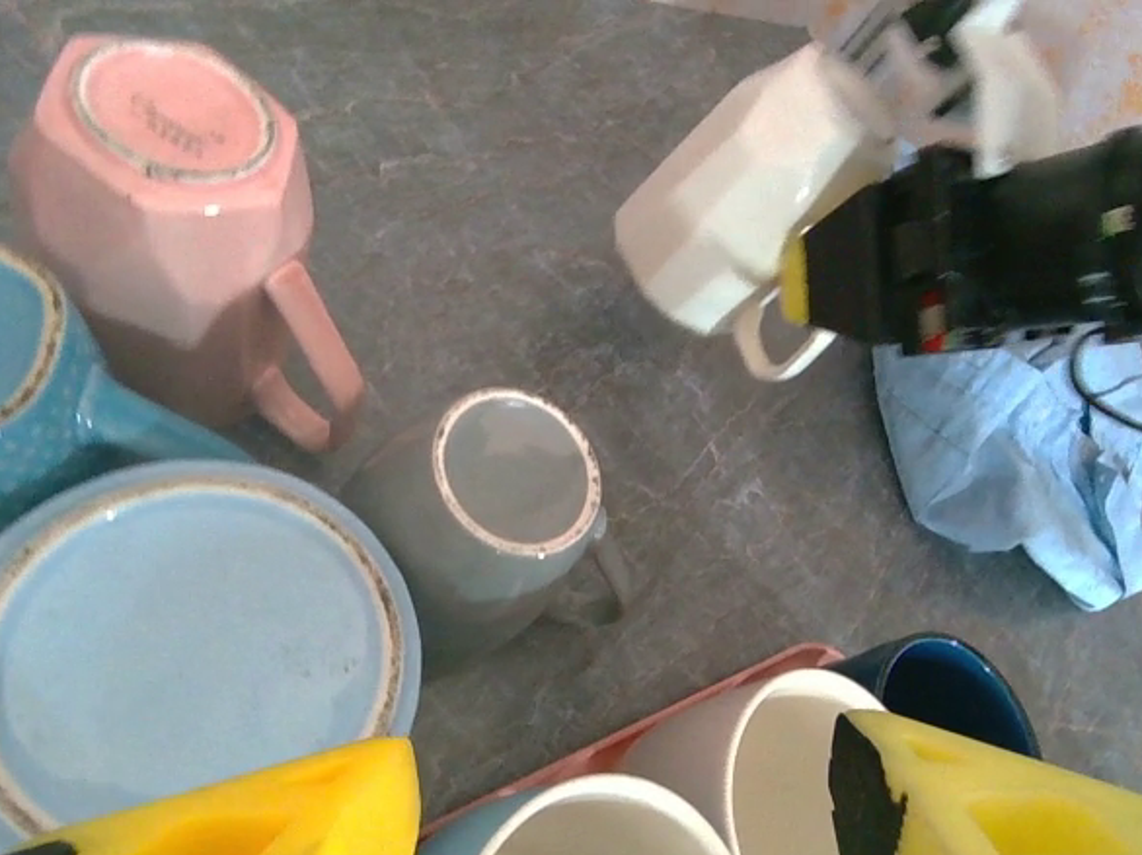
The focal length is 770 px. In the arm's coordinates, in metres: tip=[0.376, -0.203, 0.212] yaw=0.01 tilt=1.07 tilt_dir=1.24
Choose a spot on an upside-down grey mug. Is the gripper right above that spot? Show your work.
Upside-down grey mug: at (507, 509)
Where the gripper would land: (303, 847)
Gap right in the picture ~ 0.020 m
Gap up in the picture ~ 0.080 m
Picture right, in the arm's axes = (cos(yaw), sin(yaw)) = (cos(0.01), sin(0.01)) = (1.000, 0.010)
Picture up, in the arm's axes = (-sin(yaw), cos(yaw)) = (-0.010, 1.000)
Move = gap right * picture right + gap up * picture up = 0.020 * (1.000, 0.010) + 0.080 * (-0.010, 1.000) = (0.019, 0.080) m
New position = tip + move = (0.376, -0.203) + (0.019, 0.080) = (0.395, -0.123) m
Length of the move = sqrt(0.019**2 + 0.080**2) = 0.082 m
Lined up (within 0.02 m)? 0.082 >= 0.02, so no
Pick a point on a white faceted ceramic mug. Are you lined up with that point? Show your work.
White faceted ceramic mug: at (727, 185)
Where the gripper would land: (303, 847)
Gap right in the picture ~ 0.097 m
Gap up in the picture ~ 0.240 m
Picture right, in the arm's axes = (cos(yaw), sin(yaw)) = (cos(0.01), sin(0.01)) = (1.000, 0.010)
Picture up, in the arm's axes = (-sin(yaw), cos(yaw)) = (-0.010, 1.000)
Move = gap right * picture right + gap up * picture up = 0.097 * (1.000, 0.010) + 0.240 * (-0.010, 1.000) = (0.095, 0.241) m
New position = tip + move = (0.376, -0.203) + (0.095, 0.241) = (0.471, 0.038) m
Length of the move = sqrt(0.095**2 + 0.241**2) = 0.259 m
Lined up (within 0.02 m)? 0.259 >= 0.02, so no
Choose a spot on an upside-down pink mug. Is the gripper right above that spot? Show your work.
Upside-down pink mug: at (166, 195)
Where the gripper would land: (303, 847)
Gap right in the picture ~ -0.082 m
Gap up in the picture ~ 0.138 m
Picture right, in the arm's axes = (cos(yaw), sin(yaw)) = (cos(0.01), sin(0.01)) = (1.000, 0.010)
Picture up, in the arm's axes = (-sin(yaw), cos(yaw)) = (-0.010, 1.000)
Move = gap right * picture right + gap up * picture up = -0.082 * (1.000, 0.010) + 0.138 * (-0.010, 1.000) = (-0.083, 0.137) m
New position = tip + move = (0.376, -0.203) + (-0.083, 0.137) = (0.293, -0.066) m
Length of the move = sqrt((-0.083)**2 + 0.137**2) = 0.160 m
Lined up (within 0.02 m)? 0.160 >= 0.02, so no
